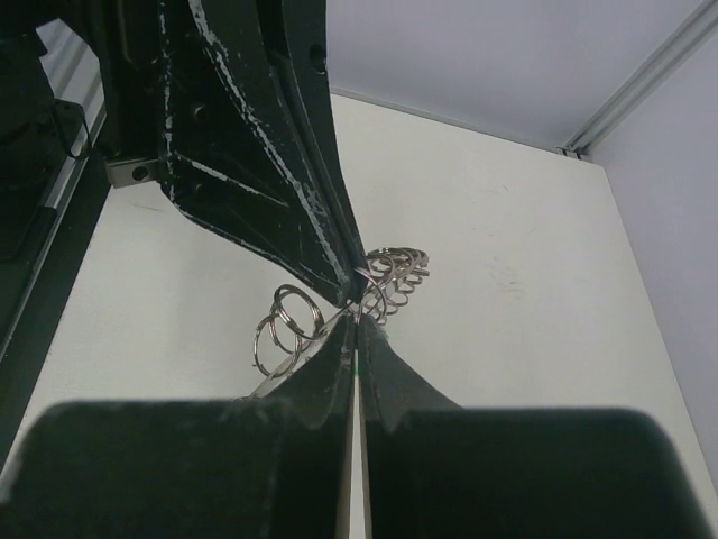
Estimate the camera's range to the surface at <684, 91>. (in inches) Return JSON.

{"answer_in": 24.2}

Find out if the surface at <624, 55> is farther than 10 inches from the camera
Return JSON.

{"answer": true}

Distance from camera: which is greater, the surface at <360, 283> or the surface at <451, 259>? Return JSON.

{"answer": "surface at <451, 259>"}

